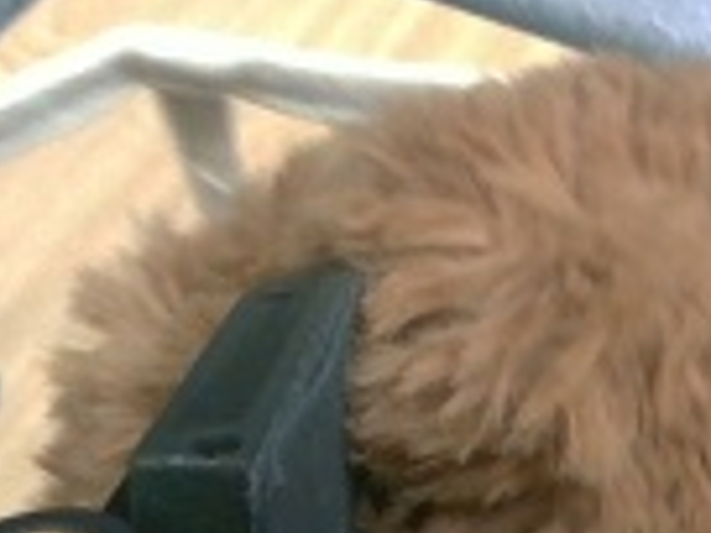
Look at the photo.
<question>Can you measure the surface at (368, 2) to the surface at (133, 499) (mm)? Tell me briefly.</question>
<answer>Taking depth into account, the surface at (368, 2) and the surface at (133, 499) are 437 mm apart.</answer>
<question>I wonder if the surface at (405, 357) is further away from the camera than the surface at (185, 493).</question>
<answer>yes</answer>
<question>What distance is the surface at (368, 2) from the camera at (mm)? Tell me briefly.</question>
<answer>The surface at (368, 2) sits 493 mm from the camera.</answer>
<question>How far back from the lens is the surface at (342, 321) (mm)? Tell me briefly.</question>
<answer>Measured from the camera, the surface at (342, 321) is 97 mm away.</answer>
